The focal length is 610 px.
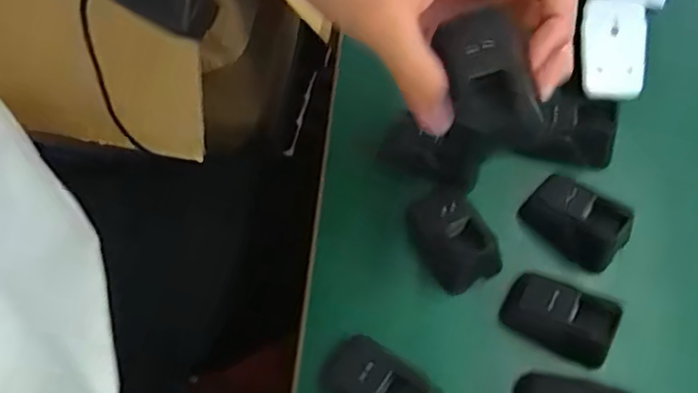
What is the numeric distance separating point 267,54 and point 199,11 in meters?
0.231

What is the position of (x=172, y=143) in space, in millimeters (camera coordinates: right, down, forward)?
(-142, -42, 497)

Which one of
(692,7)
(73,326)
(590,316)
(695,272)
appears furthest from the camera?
(692,7)

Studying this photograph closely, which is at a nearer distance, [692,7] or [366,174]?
[366,174]

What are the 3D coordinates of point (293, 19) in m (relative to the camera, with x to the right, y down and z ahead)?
(-0.048, -0.154, 0.538)

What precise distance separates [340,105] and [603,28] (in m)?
0.196

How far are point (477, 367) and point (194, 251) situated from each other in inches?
11.29

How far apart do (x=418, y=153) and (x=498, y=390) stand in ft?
0.556

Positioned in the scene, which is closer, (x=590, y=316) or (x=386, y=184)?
(x=590, y=316)

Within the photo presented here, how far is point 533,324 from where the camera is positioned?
372 millimetres

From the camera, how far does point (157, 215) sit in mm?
557

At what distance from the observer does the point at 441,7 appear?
0.313 m

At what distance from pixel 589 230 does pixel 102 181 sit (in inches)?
16.12

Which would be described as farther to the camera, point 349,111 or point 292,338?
point 292,338

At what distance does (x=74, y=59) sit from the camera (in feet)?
1.453

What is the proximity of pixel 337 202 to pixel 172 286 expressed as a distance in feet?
0.630

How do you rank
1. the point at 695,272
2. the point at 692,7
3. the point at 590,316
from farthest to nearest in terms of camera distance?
the point at 692,7
the point at 695,272
the point at 590,316

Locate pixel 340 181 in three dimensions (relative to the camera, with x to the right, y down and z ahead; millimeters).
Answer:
(-5, -10, 448)

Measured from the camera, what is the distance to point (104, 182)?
21.61 inches

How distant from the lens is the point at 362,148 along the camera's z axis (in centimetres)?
44.6

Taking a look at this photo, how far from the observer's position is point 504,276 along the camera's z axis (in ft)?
1.345

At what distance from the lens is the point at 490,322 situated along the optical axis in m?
0.400

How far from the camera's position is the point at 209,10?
1.128 ft
